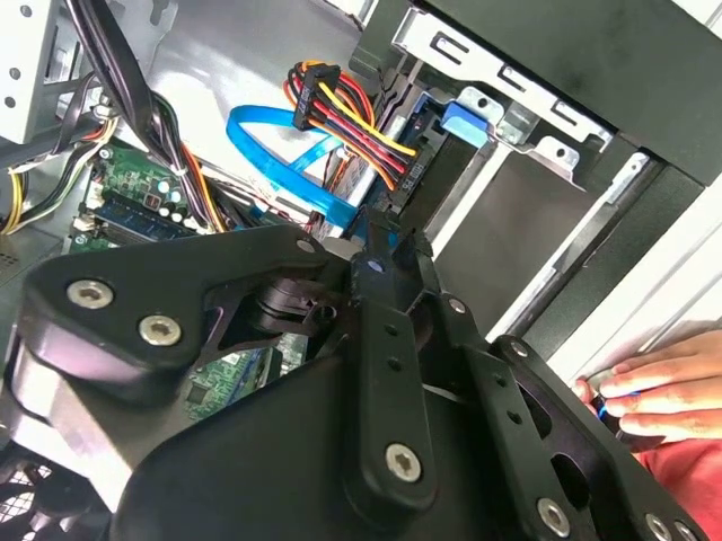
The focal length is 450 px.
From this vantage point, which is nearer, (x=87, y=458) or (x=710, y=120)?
(x=87, y=458)

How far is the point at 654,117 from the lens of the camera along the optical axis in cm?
14.5

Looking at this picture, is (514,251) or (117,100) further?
(514,251)

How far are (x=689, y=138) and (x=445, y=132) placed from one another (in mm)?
81

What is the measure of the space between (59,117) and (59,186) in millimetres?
83

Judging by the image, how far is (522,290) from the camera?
183 millimetres

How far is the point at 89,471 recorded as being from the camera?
0.220 ft

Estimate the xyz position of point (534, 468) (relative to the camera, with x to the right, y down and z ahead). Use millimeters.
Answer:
(29, 33, 73)

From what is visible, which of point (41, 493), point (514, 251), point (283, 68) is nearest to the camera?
point (514, 251)

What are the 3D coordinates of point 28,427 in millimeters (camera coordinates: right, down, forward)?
(-55, 27, 74)

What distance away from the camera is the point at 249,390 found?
34.0 cm

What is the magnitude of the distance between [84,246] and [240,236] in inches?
11.57

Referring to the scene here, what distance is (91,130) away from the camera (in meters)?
0.268

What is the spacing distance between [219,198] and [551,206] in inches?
7.25

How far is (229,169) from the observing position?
0.326 m

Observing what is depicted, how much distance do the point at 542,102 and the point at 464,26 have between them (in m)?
0.037

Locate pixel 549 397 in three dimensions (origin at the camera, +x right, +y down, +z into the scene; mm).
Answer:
(45, 30, 105)

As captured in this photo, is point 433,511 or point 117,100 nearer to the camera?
point 433,511

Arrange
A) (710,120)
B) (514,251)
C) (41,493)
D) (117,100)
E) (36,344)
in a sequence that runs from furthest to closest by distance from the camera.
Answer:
1. (41,493)
2. (514,251)
3. (117,100)
4. (710,120)
5. (36,344)

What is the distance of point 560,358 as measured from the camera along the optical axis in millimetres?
417

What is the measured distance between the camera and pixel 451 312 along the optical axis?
0.118 metres

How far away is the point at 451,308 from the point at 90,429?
3.35 inches

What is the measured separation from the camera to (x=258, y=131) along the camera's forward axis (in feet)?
1.032
